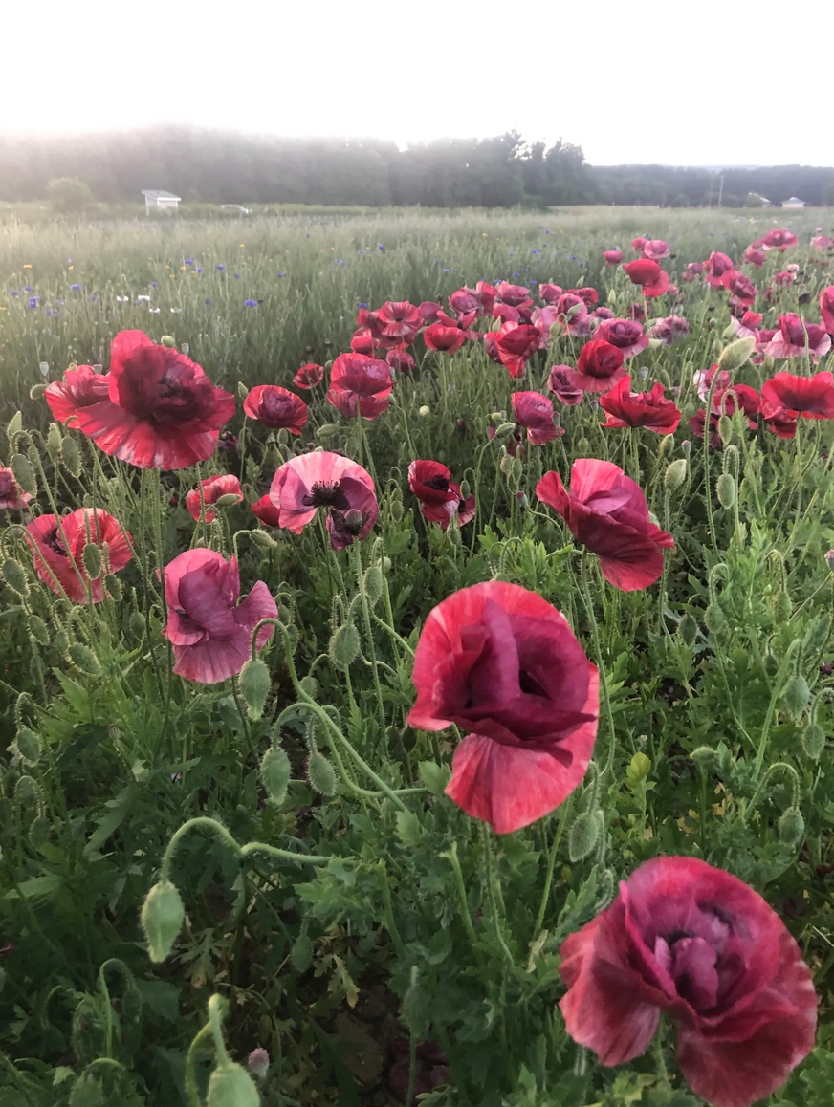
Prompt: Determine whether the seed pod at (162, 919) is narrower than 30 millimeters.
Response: Yes.

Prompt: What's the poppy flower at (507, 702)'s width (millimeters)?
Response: Approx. 68 millimeters.

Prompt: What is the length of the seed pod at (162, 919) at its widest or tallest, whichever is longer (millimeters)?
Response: Approx. 24 millimeters.

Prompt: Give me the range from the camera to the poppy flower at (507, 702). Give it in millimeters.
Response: Approx. 244 millimeters.

